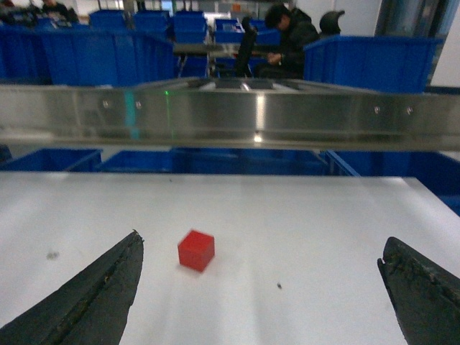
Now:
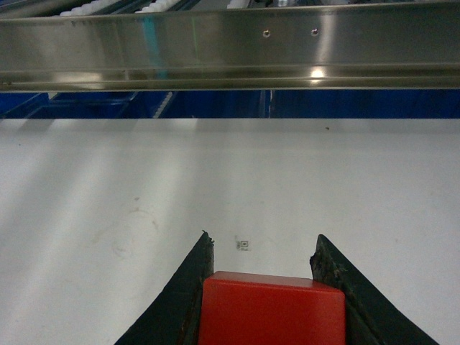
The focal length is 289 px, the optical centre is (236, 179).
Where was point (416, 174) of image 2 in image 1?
[224, 209]
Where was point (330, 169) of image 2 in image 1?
[159, 206]
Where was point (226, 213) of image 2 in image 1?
[52, 235]
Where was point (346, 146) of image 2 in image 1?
[180, 191]
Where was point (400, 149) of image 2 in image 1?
[221, 194]
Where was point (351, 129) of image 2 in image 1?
[191, 181]
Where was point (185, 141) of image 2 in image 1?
[49, 187]
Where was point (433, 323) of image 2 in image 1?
[178, 305]
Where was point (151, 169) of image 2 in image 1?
[6, 205]
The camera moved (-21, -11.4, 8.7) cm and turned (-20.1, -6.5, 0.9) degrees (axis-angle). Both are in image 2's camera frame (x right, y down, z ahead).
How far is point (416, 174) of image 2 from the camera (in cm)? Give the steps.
Match in image 1: (224, 209)
Lens distortion: small
Without the rotation = (224, 209) rotated by (20.1, 6.5, -0.9) degrees = (257, 106)
Shift in x = 257 − 416 = -159 px
Pixels from centre = 257 − 236 = 21 px
Depth = (focal length × move right − pixels from centre × move ahead) ÷ shift = (289 × (-21) − 21 × 8.7) ÷ (-159) = (-6069 − 182.7) ÷ (-159) = -6251.7 ÷ (-159) = 39.3 cm
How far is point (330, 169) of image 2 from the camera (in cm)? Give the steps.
Match in image 1: (159, 206)
Lens distortion: small
Without the rotation = (159, 206) rotated by (20.1, 6.5, -0.9) degrees = (191, 104)
Shift in x = 191 − 330 = -139 px
Pixels from centre = 191 − 236 = -45 px
Depth = (focal length × move right − pixels from centre × move ahead) ÷ shift = (289 × (-21) − (-45) × 8.7) ÷ (-139) = (-6069 − (-391.5)) ÷ (-139) = -5677.5 ÷ (-139) = 40.8 cm
